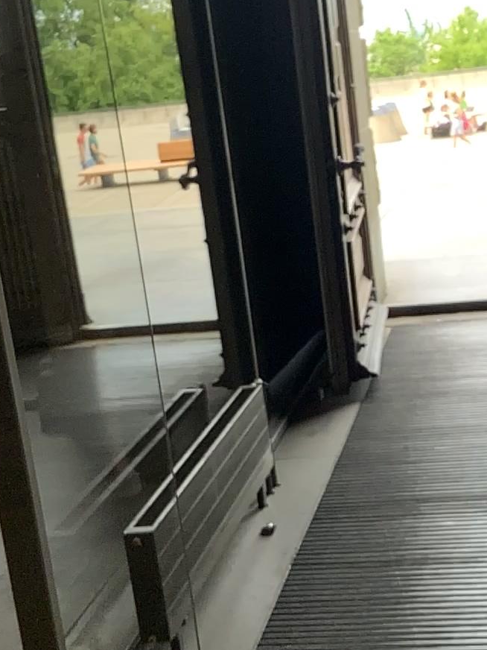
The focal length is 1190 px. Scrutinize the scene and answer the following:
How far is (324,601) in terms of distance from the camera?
3.21m

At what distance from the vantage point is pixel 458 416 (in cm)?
454

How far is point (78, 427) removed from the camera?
15.9ft

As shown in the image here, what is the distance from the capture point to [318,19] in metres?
4.72

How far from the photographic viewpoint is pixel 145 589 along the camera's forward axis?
10.1ft

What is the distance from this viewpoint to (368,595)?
3.20 metres

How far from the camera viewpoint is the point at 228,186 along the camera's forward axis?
418cm

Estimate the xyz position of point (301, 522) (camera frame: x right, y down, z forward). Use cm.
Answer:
(19, 62, 377)

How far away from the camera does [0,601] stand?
351 cm

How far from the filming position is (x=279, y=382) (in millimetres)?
4815
